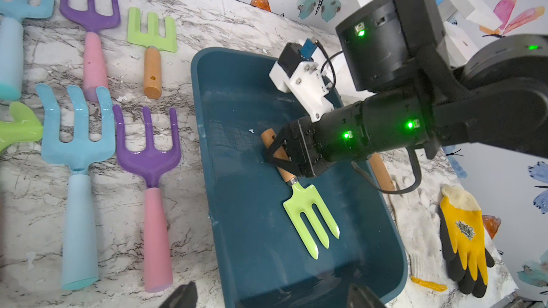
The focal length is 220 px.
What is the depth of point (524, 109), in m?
0.125
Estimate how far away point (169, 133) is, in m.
0.301
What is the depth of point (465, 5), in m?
0.362
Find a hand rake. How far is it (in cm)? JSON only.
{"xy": [79, 153], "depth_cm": 24.1}
